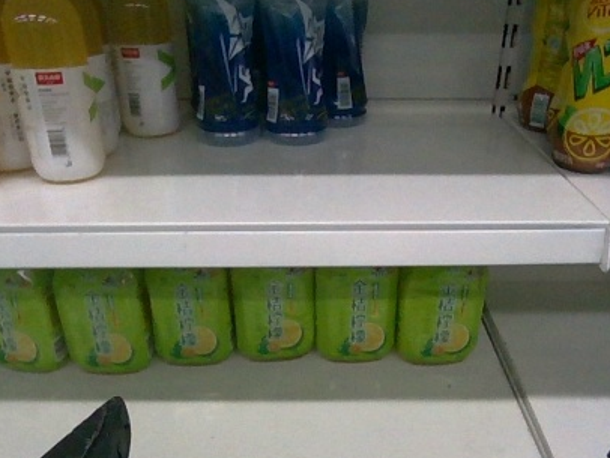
Looking through the camera, pixel column 498, row 251 is about 481 mm away.
Of pixel column 589, row 209 and pixel column 562, row 359, nearest the camera position is pixel column 589, row 209.
The camera is separated from pixel column 35, row 95 by 518 mm.
From where the picture was taken, pixel column 422, row 415 is about 654 mm away.
